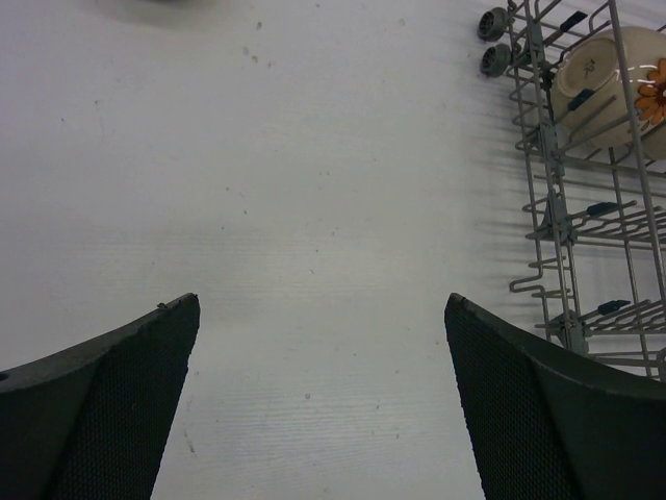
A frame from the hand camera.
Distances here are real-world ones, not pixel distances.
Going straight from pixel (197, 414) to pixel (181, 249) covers 5.1 inches.
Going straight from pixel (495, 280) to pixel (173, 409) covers 14.5 inches.
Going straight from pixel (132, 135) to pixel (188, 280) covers 5.1 inches.
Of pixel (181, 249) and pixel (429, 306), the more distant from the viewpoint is pixel (429, 306).
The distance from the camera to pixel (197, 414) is 12.2 inches.
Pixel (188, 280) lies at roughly 12.9 inches from the camera.
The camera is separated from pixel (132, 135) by 13.1 inches.
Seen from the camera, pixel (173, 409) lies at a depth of 5.1 inches.
